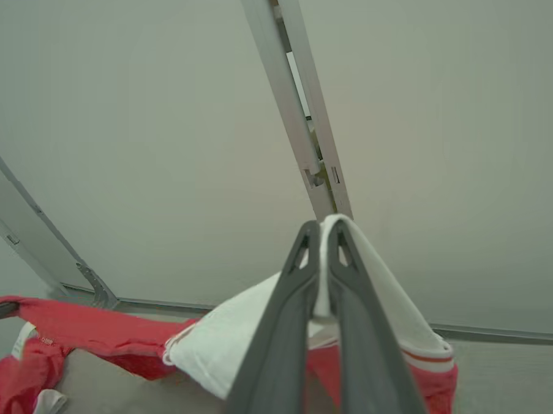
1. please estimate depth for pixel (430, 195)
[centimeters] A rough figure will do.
49 centimeters
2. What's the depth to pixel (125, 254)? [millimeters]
1027 millimeters
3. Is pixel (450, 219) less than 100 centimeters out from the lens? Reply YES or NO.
YES
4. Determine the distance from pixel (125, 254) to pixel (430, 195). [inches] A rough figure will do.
37 inches
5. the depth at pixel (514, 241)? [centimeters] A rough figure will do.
47 centimeters
